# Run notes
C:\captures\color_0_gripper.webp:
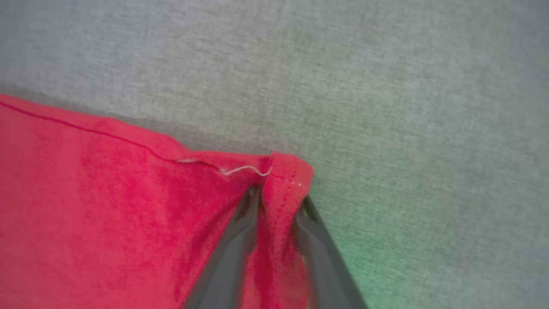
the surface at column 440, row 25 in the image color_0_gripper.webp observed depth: 10.0 centimeters
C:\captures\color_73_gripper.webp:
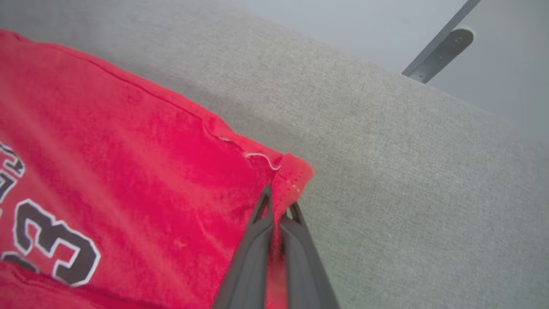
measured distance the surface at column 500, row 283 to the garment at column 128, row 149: 33.1 centimeters
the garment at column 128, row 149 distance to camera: 16.8 centimeters
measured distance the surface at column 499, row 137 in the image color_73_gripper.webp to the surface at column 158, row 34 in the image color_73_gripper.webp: 36.2 centimeters
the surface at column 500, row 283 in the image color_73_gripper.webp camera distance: 16.9 centimeters
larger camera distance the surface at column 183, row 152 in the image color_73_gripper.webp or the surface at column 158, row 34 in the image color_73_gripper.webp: The surface at column 158, row 34 in the image color_73_gripper.webp
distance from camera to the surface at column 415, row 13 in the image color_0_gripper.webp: 10.1 centimeters
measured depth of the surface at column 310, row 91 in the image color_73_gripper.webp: 20.6 centimeters
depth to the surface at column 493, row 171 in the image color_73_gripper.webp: 19.3 centimeters
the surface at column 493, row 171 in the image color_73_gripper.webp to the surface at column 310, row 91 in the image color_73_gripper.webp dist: 19.0 centimeters
